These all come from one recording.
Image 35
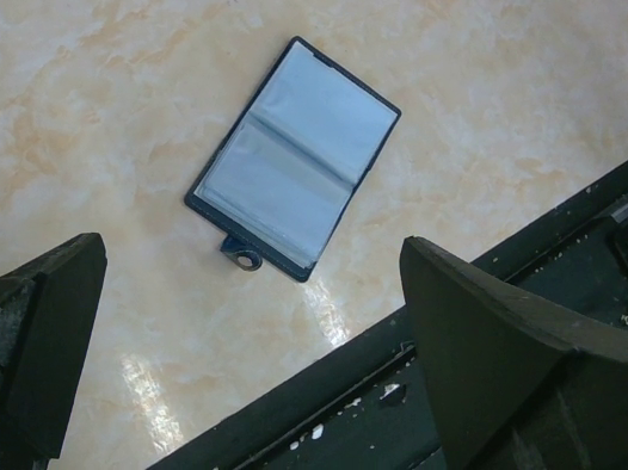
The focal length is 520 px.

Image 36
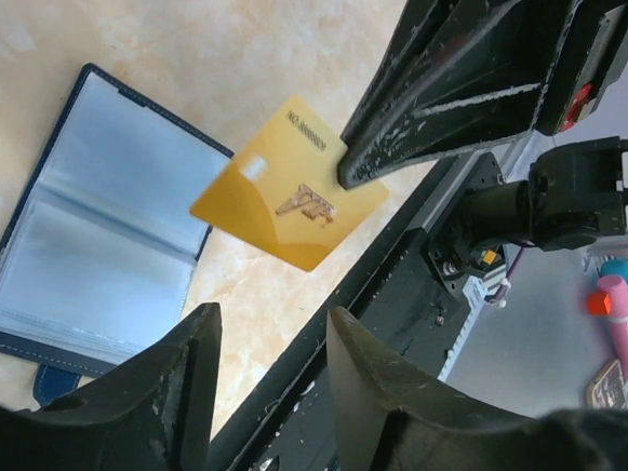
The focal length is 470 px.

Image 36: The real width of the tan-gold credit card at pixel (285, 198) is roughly 5.2 cm.
